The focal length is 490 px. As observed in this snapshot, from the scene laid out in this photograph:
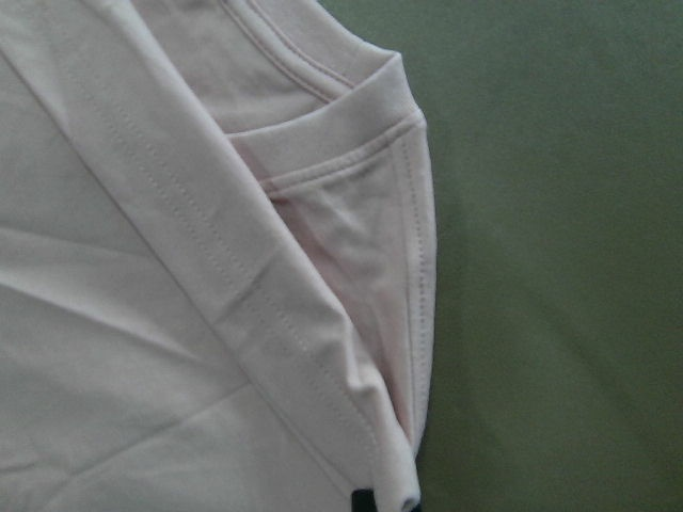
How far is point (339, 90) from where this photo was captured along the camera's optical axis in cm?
15.7

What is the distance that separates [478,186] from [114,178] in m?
0.114

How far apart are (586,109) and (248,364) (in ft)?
0.435

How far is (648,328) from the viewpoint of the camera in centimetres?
15.1

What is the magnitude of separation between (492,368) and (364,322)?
0.041 m

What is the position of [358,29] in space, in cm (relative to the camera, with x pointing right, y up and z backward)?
(0.5, 7.3, -16.0)

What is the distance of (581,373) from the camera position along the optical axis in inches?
5.90

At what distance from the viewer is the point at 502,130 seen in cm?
15.6

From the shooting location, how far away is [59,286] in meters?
0.155

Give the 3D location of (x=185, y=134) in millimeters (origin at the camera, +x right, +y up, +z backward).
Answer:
(-49, 37, -153)

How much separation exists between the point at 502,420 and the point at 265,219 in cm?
9.4

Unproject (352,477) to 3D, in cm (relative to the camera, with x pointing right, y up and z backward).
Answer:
(0.3, -6.6, -14.6)

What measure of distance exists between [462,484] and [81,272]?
0.442ft

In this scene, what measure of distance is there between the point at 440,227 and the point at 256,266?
5.8cm

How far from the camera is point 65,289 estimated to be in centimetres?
15.5

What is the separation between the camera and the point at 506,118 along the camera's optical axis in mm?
156

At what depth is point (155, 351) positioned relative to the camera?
152 mm

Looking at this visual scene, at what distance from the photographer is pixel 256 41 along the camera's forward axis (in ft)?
0.523
